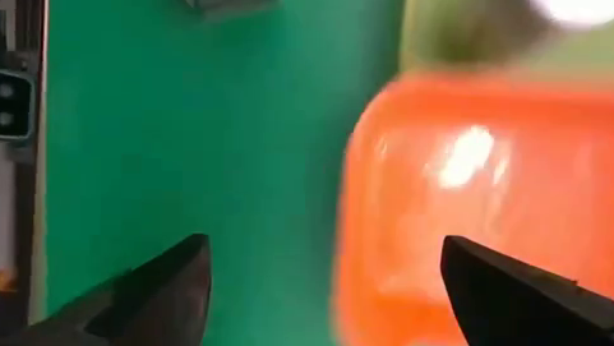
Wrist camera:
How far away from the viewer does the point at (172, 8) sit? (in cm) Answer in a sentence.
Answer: The distance between the lens and the point at (172, 8) is 27.5 centimetres.
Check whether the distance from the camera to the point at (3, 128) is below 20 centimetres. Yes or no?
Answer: No.
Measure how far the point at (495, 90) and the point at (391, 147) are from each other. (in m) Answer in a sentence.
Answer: Going straight from the point at (495, 90) to the point at (391, 147) covers 0.068 metres.
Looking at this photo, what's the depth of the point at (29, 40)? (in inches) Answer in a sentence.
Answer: The depth of the point at (29, 40) is 11.1 inches.
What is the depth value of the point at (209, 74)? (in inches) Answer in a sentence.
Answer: The depth of the point at (209, 74) is 10.9 inches.
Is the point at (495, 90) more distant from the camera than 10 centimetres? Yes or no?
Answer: Yes.
